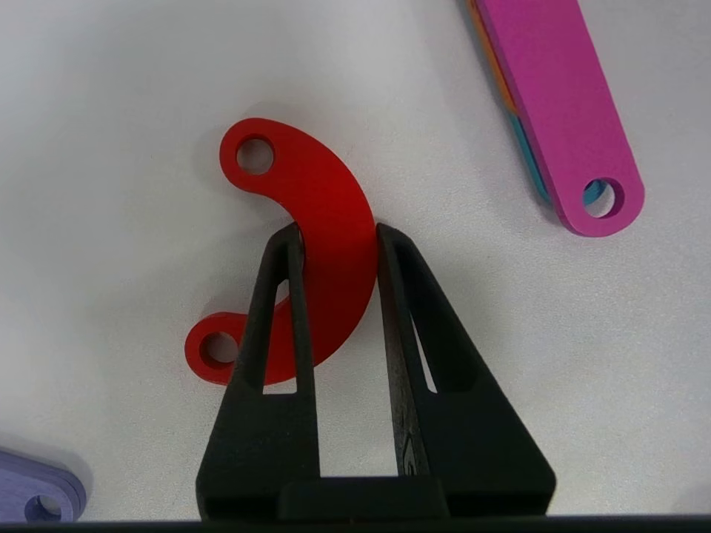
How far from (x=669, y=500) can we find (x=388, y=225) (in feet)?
0.318

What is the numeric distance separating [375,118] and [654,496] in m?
0.114

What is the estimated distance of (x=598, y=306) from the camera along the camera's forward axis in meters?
0.117

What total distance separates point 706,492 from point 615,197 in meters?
0.077

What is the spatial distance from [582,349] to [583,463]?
0.029 metres

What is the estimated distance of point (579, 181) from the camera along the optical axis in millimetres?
106

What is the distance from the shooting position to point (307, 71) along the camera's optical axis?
0.106 m

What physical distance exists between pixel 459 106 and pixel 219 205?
0.192ft

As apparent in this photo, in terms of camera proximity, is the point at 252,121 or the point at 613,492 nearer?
the point at 252,121

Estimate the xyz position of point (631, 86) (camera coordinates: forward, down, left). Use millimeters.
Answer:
(110, -39, -60)

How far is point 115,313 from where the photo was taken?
0.111 metres

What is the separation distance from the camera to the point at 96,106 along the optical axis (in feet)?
0.341

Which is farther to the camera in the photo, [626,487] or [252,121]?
[626,487]

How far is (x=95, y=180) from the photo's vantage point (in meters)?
0.106

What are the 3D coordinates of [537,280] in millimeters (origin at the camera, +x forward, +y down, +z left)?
(115, 3, -42)

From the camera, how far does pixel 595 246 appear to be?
115 mm

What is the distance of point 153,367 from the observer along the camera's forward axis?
113 millimetres

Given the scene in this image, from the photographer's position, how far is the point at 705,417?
12.2 centimetres

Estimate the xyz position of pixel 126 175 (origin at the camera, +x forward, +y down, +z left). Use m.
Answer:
(0.106, -0.021, 0.054)
